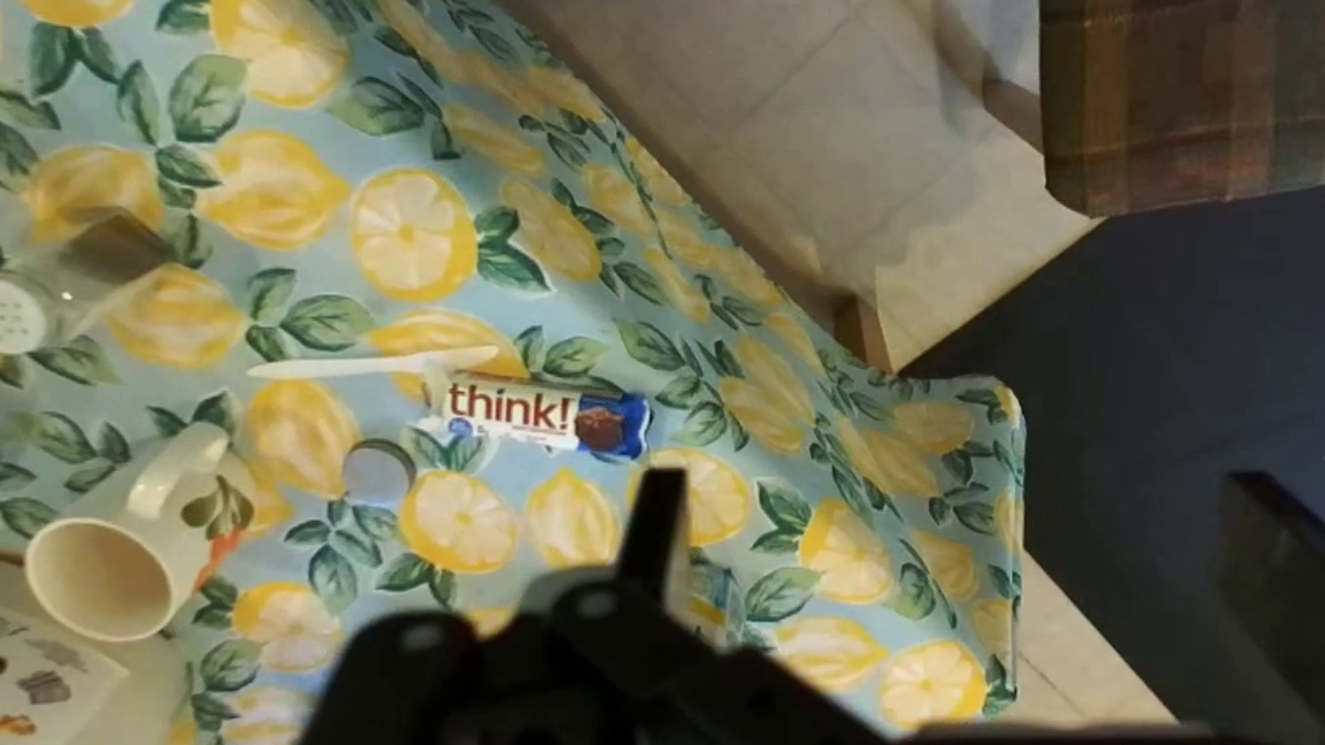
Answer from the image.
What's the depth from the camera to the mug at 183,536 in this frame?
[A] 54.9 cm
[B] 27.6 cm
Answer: [A]
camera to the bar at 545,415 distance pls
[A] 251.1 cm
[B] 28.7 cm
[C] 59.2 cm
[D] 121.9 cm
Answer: [C]
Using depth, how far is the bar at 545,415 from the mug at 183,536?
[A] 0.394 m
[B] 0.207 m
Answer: [B]
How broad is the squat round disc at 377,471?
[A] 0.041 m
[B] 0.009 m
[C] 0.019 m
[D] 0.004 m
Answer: [A]
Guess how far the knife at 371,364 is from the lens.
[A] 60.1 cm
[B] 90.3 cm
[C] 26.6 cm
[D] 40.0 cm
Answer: [A]
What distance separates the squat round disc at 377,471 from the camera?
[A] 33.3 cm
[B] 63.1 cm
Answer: [B]
